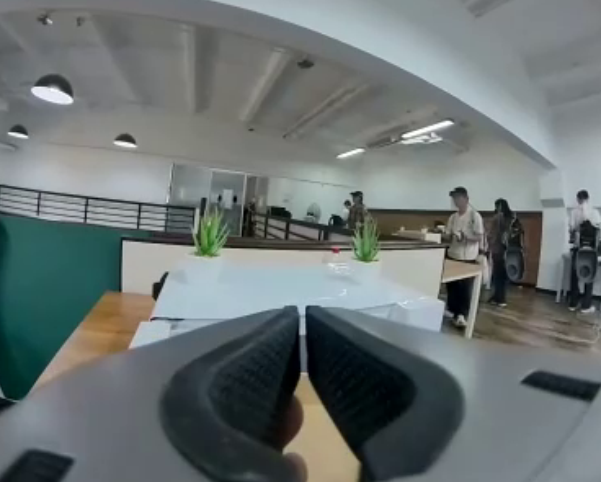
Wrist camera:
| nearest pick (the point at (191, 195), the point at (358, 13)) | point at (358, 13) |
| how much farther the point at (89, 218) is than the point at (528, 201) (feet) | 2.0 |
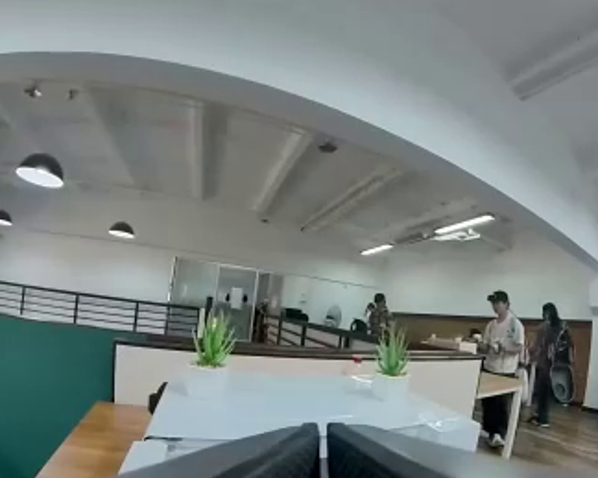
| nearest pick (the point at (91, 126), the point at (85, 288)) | point at (91, 126) |
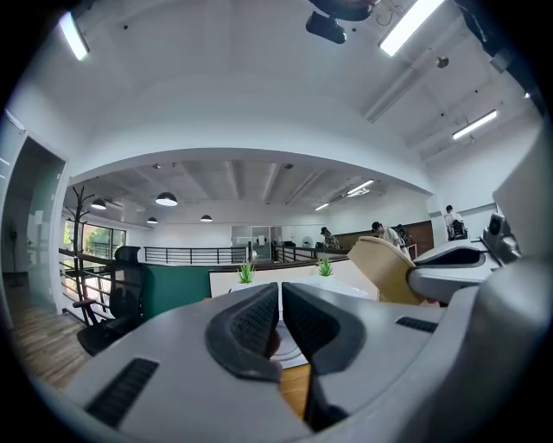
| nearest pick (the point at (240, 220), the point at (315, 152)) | point at (315, 152) |
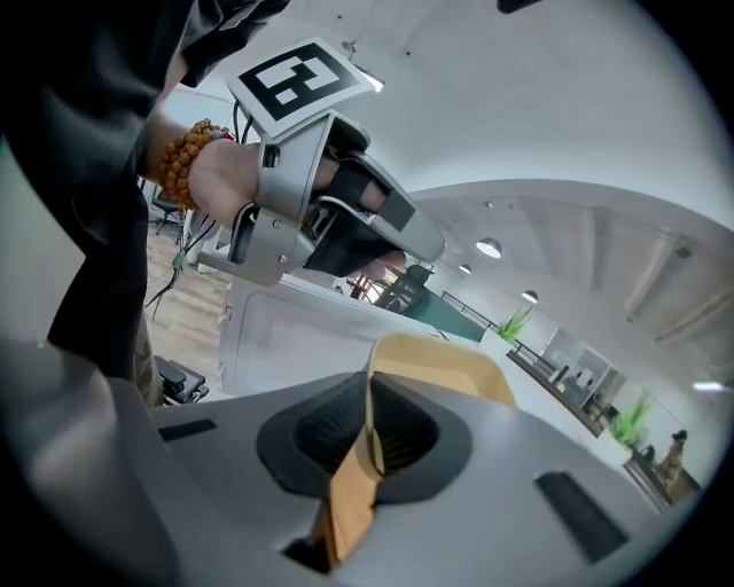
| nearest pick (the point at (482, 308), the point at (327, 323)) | point at (327, 323) |
